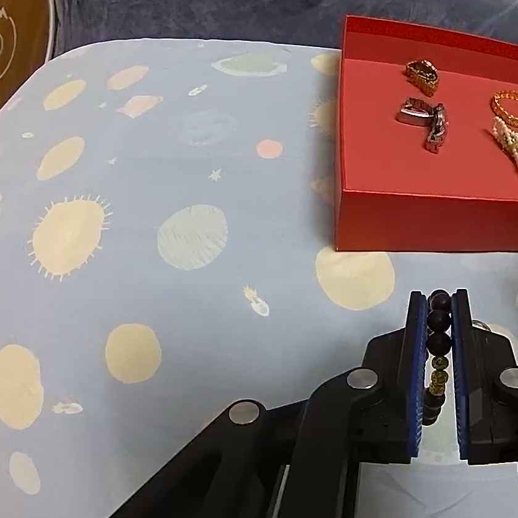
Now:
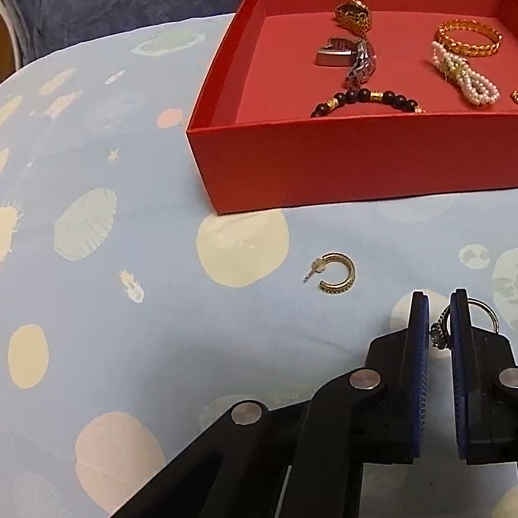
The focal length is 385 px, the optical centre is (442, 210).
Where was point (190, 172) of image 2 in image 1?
[303, 208]
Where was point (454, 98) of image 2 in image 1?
[509, 168]
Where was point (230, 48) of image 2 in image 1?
[340, 102]
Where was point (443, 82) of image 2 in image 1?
[500, 152]
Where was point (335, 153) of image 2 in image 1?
[444, 219]
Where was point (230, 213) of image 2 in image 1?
[348, 250]
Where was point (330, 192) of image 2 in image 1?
[428, 243]
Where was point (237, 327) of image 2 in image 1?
[359, 341]
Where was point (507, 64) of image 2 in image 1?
out of view
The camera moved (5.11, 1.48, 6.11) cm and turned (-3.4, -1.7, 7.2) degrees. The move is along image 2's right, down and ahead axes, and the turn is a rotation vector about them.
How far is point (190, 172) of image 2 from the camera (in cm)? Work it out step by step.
Match in image 1: (303, 208)
Lens distortion: too large to triangulate
Depth by eye ≈ 17.3 cm
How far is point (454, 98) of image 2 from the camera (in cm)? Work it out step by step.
Match in image 1: (509, 168)
Lens distortion: small
With the camera's turn undone = (509, 168) rotated by (3.4, 1.7, -7.2) degrees = (514, 136)
Parallax in x = 514 − 454 = 60 px
Pixels from centre = 514 − 442 = 72 px
Depth = (focal length × move right − pixels from centre × move ahead) ÷ parallax = (385 × 5.11 − 72 × 6.11) ÷ 60 = (1967.35 − 439.92) ÷ 60 = 1527.43 ÷ 60 = 25.5 cm
